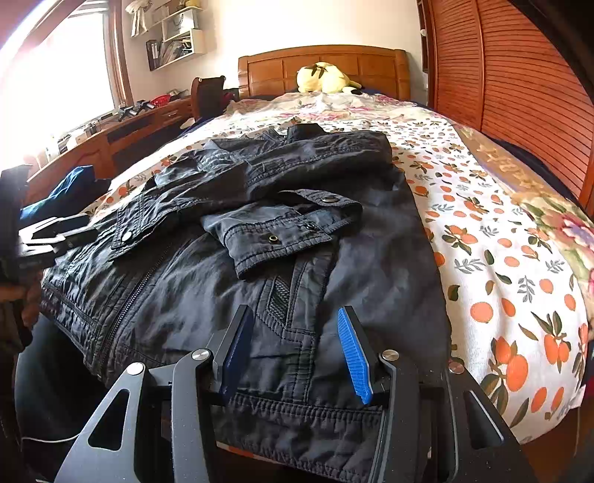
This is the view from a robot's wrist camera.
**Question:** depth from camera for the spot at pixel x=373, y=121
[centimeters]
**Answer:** The spot at pixel x=373, y=121 sits about 69.7 centimeters away.

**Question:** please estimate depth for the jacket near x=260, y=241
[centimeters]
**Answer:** I'd estimate 18.6 centimeters.

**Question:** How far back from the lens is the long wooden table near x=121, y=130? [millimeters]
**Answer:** I'd estimate 1004 millimeters.

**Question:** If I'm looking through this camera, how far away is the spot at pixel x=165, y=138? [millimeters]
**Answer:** 1408 millimeters, roughly.

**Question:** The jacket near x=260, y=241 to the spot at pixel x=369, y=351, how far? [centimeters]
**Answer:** Approximately 13.0 centimeters.

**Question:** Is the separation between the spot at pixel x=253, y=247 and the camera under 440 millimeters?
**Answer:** yes

